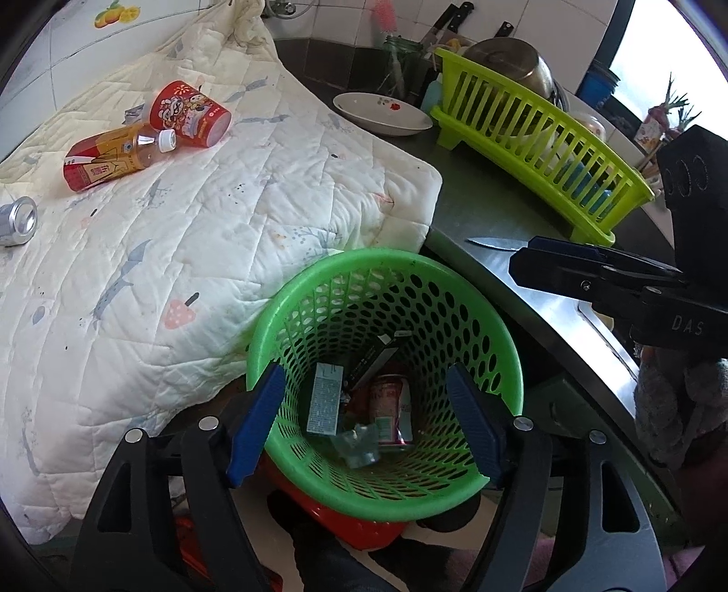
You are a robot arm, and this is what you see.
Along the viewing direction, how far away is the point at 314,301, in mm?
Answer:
301
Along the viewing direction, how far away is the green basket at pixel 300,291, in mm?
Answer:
263
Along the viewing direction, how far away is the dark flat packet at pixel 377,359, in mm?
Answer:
384
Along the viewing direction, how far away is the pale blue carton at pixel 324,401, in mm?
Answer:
373
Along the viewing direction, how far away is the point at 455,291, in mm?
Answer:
314
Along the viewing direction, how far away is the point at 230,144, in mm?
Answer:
310
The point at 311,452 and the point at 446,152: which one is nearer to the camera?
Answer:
point at 311,452
